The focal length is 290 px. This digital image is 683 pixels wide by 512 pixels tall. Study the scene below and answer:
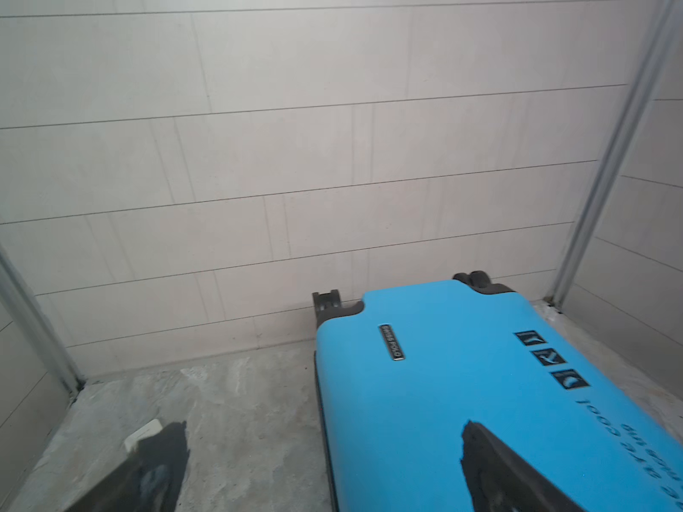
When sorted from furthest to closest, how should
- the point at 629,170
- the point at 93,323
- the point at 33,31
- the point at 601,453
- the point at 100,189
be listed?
the point at 629,170
the point at 93,323
the point at 100,189
the point at 33,31
the point at 601,453

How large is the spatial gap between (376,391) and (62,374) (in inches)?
25.76

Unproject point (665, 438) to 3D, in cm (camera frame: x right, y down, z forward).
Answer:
(27.8, 14.7, 25.7)

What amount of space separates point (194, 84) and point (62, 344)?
56.3 centimetres

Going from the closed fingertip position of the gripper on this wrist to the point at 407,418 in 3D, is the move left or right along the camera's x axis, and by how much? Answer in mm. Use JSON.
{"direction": "right", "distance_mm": 68}

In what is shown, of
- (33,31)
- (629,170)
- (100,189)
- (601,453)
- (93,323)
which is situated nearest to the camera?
(601,453)

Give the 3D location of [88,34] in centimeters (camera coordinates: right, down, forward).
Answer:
(-36.8, -30.0, 40.8)

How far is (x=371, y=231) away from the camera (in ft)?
2.108

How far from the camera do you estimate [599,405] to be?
0.928 ft

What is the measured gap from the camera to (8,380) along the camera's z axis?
443 mm

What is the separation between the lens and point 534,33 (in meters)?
0.548

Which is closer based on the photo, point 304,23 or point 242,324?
point 304,23

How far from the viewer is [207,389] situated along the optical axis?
0.543m

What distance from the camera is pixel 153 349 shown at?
2.095 ft

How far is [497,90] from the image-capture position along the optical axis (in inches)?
22.61

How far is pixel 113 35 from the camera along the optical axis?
0.415 meters

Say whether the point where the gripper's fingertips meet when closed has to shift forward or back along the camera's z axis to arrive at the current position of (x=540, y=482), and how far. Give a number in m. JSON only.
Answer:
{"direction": "back", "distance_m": 0.023}

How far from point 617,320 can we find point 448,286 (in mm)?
582

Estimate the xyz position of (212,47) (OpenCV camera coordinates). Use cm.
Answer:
(-20.1, -29.9, 44.4)

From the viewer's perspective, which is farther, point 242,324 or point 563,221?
point 563,221

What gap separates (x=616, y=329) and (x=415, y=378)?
73.0cm

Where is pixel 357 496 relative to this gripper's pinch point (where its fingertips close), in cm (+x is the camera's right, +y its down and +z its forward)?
(1.9, 12.8, 13.4)

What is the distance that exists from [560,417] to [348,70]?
0.525m

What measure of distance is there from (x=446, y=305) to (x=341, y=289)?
31.3 cm

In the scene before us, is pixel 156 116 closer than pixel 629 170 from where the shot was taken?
Yes

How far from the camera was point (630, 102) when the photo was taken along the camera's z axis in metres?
0.636

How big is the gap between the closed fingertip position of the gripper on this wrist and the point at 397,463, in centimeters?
19.1
